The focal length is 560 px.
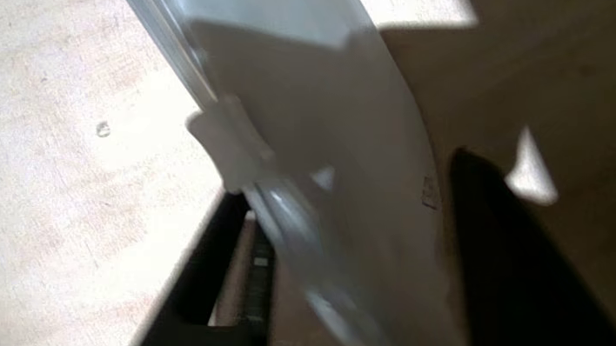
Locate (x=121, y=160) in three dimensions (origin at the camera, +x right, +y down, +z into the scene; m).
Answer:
(-0.060, -0.004, 0.180)

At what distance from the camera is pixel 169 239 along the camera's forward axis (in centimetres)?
18.1

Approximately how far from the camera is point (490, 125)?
167mm

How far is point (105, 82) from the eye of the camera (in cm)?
17.8

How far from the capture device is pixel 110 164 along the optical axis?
18.1 centimetres

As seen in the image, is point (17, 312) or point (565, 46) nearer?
point (565, 46)

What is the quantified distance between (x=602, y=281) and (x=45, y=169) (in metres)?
0.179

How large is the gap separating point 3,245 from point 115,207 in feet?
0.139

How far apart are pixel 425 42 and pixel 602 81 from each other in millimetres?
53

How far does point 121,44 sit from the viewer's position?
0.577ft

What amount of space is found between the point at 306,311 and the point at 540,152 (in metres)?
0.087

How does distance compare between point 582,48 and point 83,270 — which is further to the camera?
point 83,270

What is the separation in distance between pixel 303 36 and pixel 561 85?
78mm

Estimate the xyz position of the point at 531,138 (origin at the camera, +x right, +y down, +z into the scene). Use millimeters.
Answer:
(67, -10, 166)

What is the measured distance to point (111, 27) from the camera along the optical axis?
176 millimetres

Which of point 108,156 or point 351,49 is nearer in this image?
point 351,49

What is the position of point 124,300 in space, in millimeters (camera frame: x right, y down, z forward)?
(-60, 42, 185)

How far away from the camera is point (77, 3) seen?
0.577 ft

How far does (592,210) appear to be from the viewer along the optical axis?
0.167 meters

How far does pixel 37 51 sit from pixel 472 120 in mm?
137

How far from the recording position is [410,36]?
0.547 feet
